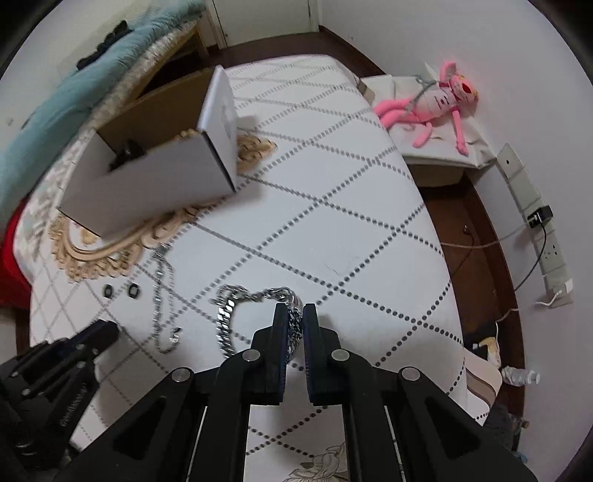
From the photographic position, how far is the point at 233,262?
6.31 inches

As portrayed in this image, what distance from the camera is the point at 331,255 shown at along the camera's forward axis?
0.155 meters

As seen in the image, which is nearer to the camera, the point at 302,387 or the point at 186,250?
the point at 302,387

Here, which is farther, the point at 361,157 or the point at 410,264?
the point at 361,157

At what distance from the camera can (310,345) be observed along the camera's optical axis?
83 millimetres

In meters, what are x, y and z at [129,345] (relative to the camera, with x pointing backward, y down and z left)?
(-0.143, 0.079, 0.139)

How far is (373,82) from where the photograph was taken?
1.921ft

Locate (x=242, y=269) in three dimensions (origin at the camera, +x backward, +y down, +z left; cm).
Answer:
(-15.8, 1.2, 3.7)

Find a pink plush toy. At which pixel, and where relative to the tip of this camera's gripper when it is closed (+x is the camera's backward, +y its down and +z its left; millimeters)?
[444, 100], offset (-310, -470, -427)

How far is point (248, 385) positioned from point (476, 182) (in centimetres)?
80.5

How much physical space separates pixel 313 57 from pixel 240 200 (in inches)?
11.83

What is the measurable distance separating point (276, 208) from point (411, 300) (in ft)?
0.391

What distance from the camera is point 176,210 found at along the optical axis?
183 mm

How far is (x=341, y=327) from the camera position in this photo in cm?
13.7

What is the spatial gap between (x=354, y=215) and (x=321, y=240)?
0.104ft

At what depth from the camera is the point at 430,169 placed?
515 mm

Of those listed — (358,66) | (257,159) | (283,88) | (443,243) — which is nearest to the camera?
(257,159)

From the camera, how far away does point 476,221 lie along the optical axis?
57.5 centimetres
